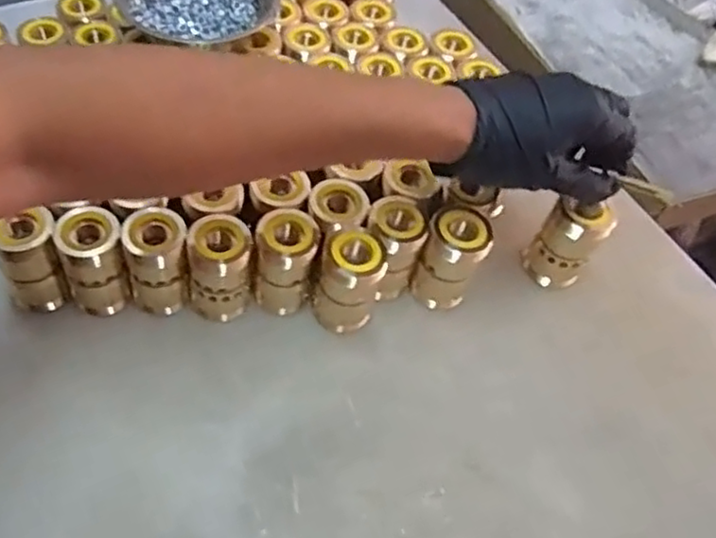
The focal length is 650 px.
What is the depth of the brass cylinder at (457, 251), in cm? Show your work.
Edge pixels: (469, 208), (434, 309)
Actual span ≈ 7.5 cm
Apparent span = √((469 − 434)² + (309 − 208)²) = 107 px
Distance from the camera = focal length × actual span / apparent span = 650 × 7.5 / 107 = 45.6 cm
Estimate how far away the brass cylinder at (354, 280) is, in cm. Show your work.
Edge pixels: (362, 228), (336, 333)
Actual span ≈ 7.3 cm
Apparent span = √((362 − 336)² + (333 − 228)²) = 108 px
Distance from the camera = focal length × actual span / apparent span = 650 × 7.3 / 108 = 43.9 cm
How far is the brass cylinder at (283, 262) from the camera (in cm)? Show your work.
Edge pixels: (286, 209), (286, 315)
Actual span ≈ 7.2 cm
Apparent span = 315 − 209 = 106 px
Distance from the camera = focal length × actual span / apparent span = 650 × 7.2 / 106 = 44.2 cm
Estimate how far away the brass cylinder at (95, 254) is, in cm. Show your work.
Edge pixels: (85, 206), (99, 316)
Actual span ≈ 7.4 cm
Apparent span = √((99 − 85)² + (316 − 206)²) = 111 px
Distance from the camera = focal length × actual span / apparent span = 650 × 7.4 / 111 = 43.3 cm
